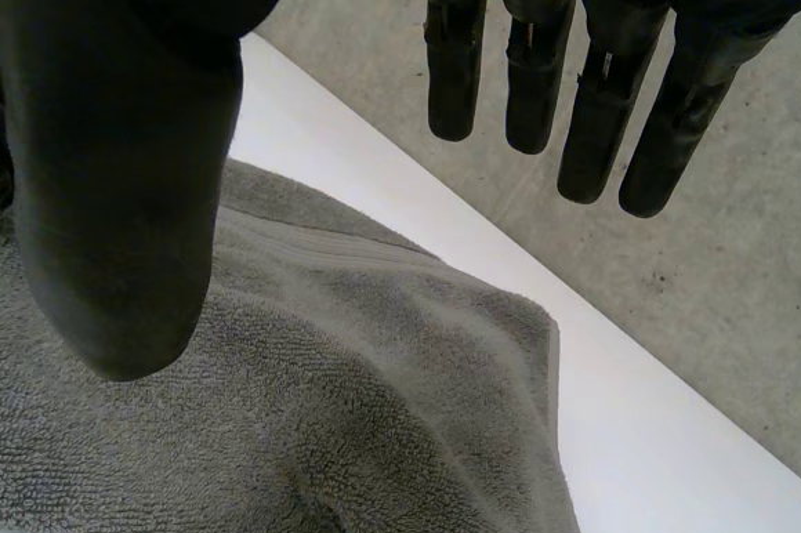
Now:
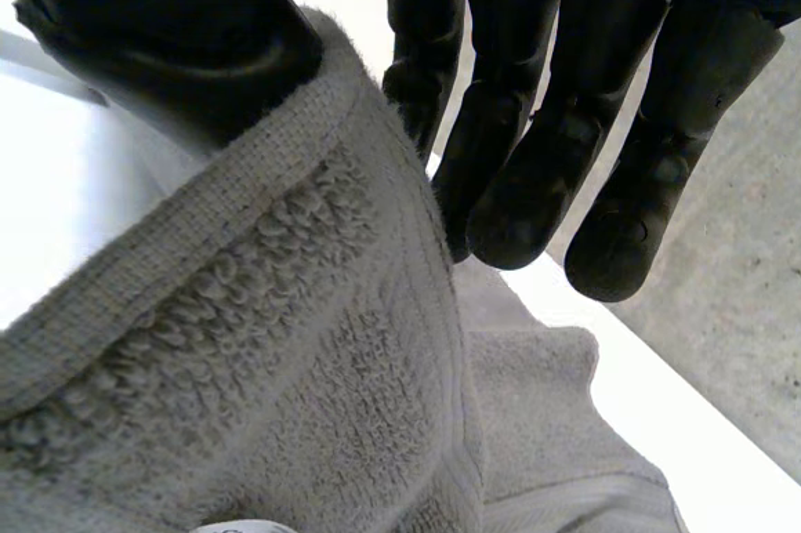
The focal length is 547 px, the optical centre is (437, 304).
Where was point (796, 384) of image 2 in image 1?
[662, 279]
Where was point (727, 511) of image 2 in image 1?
[600, 407]
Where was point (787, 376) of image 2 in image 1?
[655, 272]
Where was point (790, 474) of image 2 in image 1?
[660, 359]
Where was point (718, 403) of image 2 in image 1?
[598, 304]
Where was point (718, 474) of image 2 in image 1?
[594, 373]
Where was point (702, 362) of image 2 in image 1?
[582, 267]
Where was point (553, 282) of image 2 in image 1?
[437, 204]
